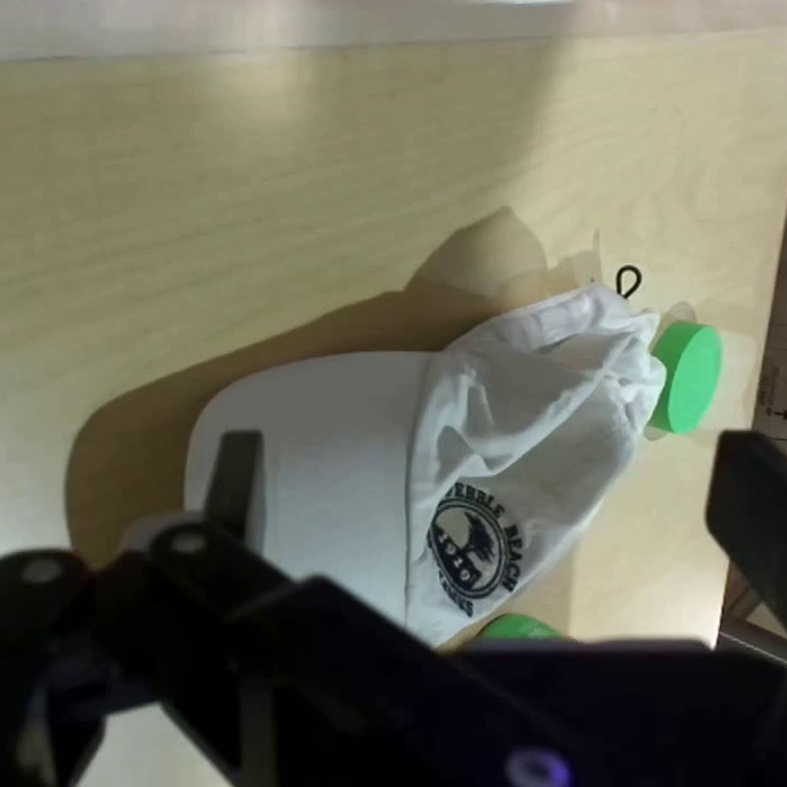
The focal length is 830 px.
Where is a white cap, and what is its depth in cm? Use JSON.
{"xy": [445, 455], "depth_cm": 28.6}
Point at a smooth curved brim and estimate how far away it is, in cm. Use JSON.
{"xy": [329, 407], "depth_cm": 27.4}
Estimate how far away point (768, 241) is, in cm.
58.0
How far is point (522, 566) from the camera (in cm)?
30.4
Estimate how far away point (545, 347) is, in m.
0.363
